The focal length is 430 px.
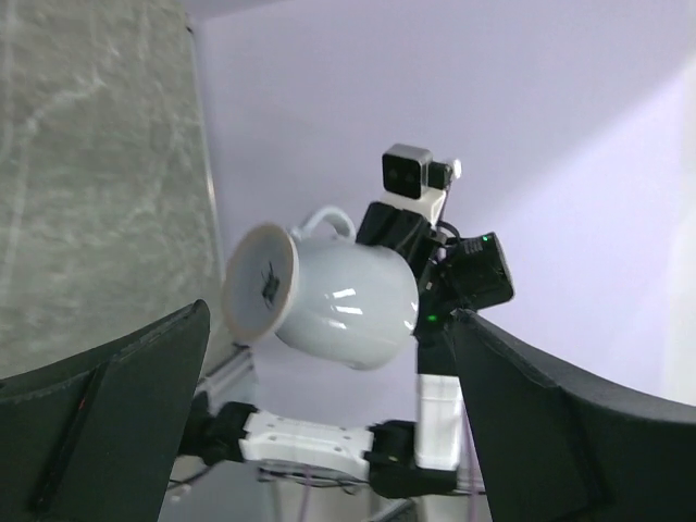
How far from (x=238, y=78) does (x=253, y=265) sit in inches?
30.31

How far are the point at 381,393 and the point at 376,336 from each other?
73.9cm

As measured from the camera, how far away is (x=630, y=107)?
743 mm

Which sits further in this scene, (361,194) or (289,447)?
(361,194)

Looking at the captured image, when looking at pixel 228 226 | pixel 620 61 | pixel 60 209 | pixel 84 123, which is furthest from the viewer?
pixel 228 226

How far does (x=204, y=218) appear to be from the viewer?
848mm

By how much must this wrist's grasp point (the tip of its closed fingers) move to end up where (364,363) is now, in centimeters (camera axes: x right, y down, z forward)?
(1.7, 4.3, 11.0)

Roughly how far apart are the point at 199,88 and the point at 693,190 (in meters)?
0.951

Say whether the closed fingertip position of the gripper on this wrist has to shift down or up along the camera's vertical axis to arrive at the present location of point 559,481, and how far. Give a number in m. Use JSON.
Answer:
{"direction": "down", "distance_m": 0.020}

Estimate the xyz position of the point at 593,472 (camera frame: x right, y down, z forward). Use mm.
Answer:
(37, 31, 63)

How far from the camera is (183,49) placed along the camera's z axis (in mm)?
808

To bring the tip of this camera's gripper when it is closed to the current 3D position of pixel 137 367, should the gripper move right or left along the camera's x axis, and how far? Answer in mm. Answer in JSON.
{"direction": "left", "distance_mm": 43}

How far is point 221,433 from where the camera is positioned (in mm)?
645

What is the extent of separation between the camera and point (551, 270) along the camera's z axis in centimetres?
82.6

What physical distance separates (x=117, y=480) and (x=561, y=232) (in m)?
0.858

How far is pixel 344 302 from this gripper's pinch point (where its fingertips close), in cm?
8.3

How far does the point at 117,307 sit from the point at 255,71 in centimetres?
54.3

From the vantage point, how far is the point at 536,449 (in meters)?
0.082

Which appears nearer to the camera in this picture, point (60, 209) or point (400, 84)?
point (60, 209)

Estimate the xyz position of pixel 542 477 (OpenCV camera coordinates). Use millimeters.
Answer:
(37, 40, 80)

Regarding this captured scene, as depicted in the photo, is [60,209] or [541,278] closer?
[60,209]

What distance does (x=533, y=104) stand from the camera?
77.1 cm

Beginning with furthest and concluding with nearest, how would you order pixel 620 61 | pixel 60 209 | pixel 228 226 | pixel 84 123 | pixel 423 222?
pixel 228 226 > pixel 620 61 > pixel 84 123 > pixel 60 209 > pixel 423 222

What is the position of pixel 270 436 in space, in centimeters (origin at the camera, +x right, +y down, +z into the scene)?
(-11.5, 26.1, 64.0)

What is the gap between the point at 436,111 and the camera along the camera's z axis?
0.807m

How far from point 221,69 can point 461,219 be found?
23.07 inches

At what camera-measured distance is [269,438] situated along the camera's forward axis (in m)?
0.637
